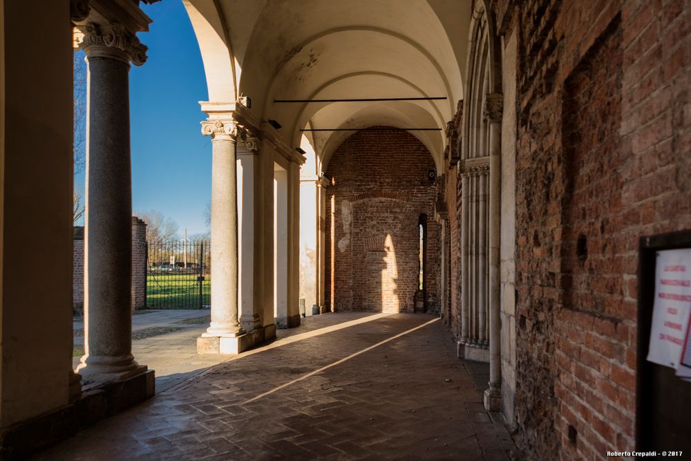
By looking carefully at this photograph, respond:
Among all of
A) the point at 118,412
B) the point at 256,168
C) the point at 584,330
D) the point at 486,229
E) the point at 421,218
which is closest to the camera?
the point at 584,330

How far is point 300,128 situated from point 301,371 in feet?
22.2

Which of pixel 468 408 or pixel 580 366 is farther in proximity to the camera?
pixel 468 408

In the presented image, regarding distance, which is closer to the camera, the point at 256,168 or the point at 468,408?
the point at 468,408

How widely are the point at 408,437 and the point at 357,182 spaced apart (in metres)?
12.6

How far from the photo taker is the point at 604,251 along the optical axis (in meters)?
2.15

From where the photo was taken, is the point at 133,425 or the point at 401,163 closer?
the point at 133,425

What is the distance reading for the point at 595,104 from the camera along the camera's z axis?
2.34 metres

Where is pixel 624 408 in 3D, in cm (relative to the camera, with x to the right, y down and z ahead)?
(104, 67, 181)

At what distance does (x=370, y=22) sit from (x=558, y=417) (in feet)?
27.4

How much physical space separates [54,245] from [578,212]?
12.1 feet

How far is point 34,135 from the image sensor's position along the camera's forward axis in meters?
3.58

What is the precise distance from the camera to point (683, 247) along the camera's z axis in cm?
129

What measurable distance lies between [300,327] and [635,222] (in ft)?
33.5

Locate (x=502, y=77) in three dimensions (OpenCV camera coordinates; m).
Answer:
(1.57, -1.53, 4.84)

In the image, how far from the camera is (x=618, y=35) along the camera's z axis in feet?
6.75

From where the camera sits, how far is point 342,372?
636 centimetres

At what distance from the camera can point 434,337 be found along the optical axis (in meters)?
9.62

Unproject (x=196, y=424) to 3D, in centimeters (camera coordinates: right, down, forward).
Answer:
(-131, 170, 426)

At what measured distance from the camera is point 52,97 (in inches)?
147

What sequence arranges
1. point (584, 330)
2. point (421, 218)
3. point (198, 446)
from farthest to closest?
point (421, 218) → point (198, 446) → point (584, 330)

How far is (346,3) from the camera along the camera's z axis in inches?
338

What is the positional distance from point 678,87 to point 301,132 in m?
10.7
